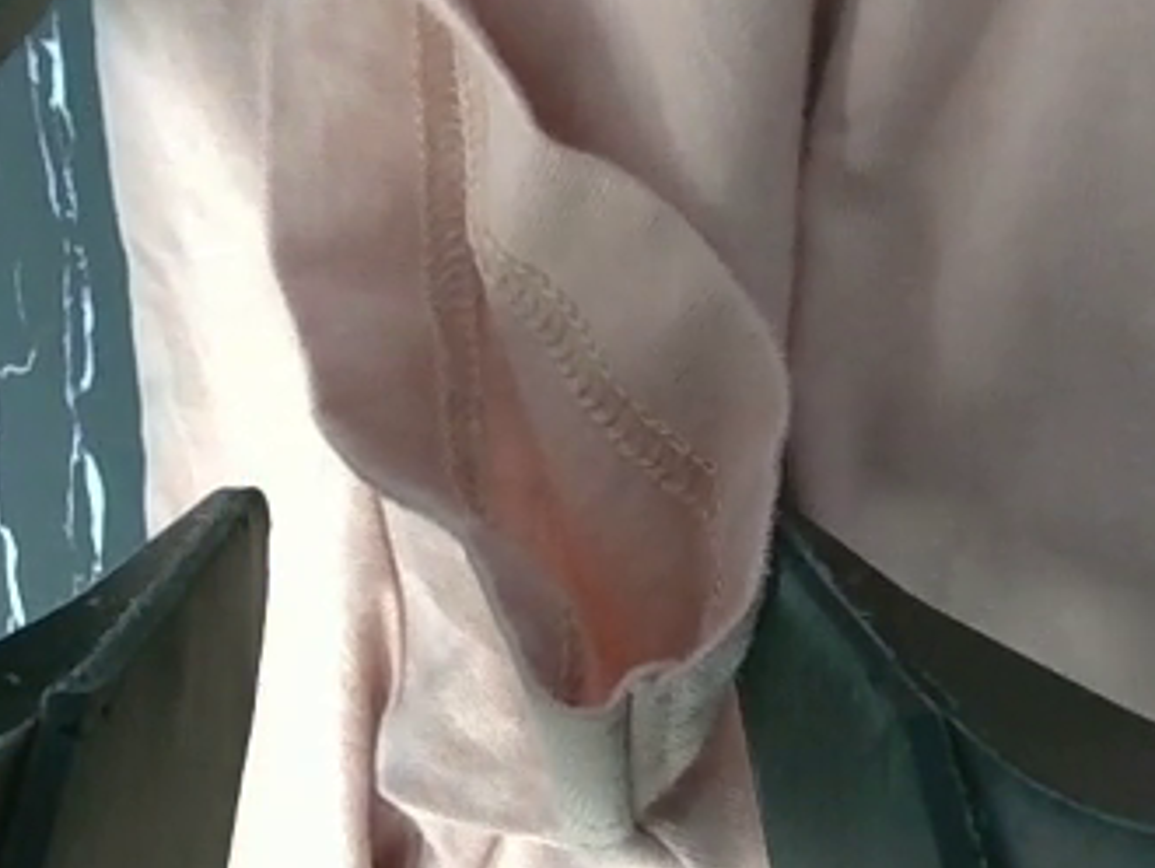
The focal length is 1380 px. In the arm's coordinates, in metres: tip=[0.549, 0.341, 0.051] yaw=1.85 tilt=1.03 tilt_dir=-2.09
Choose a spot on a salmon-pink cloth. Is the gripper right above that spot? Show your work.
Salmon-pink cloth: pixel (740, 22)
Spot straight below the gripper: (588, 494)
Error right in the picture ≈ 0.022 m
Error up in the picture ≈ 0.053 m
Picture right, in the arm's axes = (cos(yaw), sin(yaw)) = (cos(1.85), sin(1.85)) = (-0.276, 0.961)
Picture up, in the arm's axes = (-sin(yaw), cos(yaw)) = (-0.961, -0.276)
Move = error right * picture right + error up * picture up = 0.022 * (-0.276, 0.961) + 0.053 * (-0.961, -0.276) = (-0.057, 0.007) m
New position = tip + move = (0.549, 0.341) + (-0.057, 0.007) = (0.492, 0.348) m
Length of the move = sqrt((-0.057)^2 + 0.007^2) = 0.057 m
Lined up (within 0.02 m)? 0.057 >= 0.02, so no
